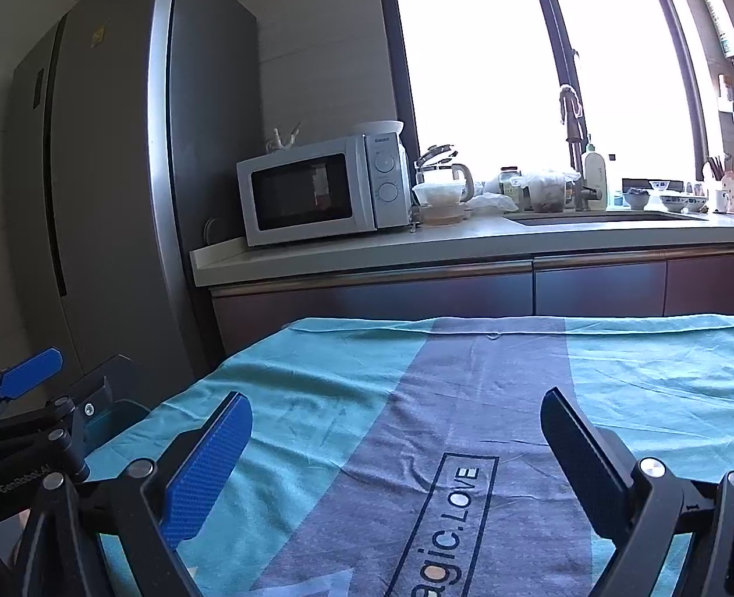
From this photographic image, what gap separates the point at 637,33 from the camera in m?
0.92

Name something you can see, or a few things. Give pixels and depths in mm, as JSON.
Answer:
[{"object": "blue bin", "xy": [119, 417], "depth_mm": 459}]

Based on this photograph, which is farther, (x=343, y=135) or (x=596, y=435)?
(x=343, y=135)

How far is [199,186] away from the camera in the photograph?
844 mm

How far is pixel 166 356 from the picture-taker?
0.77 meters

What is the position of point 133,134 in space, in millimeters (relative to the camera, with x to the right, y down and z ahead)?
(-545, -370, 632)

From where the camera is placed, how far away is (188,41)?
0.71m

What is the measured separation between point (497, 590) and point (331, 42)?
1.48 meters

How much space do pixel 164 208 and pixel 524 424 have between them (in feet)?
2.64

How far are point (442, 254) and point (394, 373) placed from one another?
385 mm

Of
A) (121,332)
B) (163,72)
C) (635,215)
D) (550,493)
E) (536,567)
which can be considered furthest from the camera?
(635,215)

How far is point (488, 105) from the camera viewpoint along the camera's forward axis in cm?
117.6

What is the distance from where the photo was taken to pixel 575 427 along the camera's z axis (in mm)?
80

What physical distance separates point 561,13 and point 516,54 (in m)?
0.34

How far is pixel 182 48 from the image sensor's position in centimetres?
69.0

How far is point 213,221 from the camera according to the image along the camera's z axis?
897 millimetres

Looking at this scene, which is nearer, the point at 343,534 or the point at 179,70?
the point at 343,534

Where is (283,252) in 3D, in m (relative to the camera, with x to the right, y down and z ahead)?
(-0.200, -0.109, 0.837)
